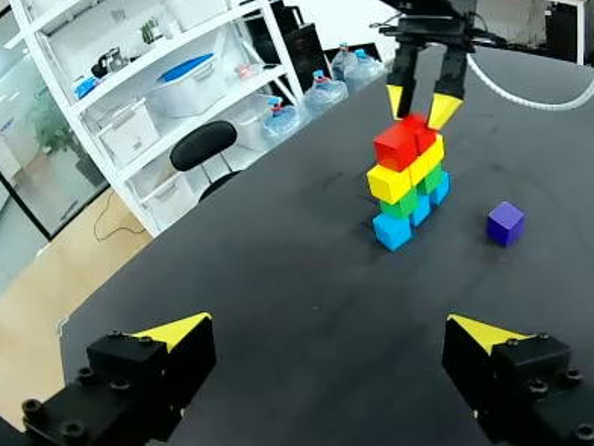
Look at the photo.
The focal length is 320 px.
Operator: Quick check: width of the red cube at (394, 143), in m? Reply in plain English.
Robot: Edge to edge, the red cube at (394, 143) spans 0.043 m.
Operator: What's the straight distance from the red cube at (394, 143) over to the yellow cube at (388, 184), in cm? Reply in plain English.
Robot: From the red cube at (394, 143) to the yellow cube at (388, 184) it is 4.0 cm.
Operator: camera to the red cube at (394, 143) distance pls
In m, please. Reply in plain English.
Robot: In camera coordinates, the red cube at (394, 143) has a depth of 0.294 m.
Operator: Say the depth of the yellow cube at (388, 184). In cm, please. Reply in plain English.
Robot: The estimated depth of the yellow cube at (388, 184) from the camera is 30.4 cm.
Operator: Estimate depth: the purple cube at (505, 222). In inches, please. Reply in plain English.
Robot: In camera coordinates, the purple cube at (505, 222) has a depth of 11.5 in.
